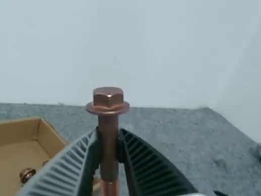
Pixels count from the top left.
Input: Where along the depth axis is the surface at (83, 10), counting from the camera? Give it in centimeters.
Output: 41.6 cm
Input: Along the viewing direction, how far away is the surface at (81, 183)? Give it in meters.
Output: 0.085 m
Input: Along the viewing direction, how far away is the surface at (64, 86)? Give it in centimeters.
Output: 48.5 cm
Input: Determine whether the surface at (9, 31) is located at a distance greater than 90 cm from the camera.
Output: No
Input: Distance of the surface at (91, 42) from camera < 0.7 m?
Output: Yes
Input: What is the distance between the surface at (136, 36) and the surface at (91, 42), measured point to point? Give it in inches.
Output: 3.8 in
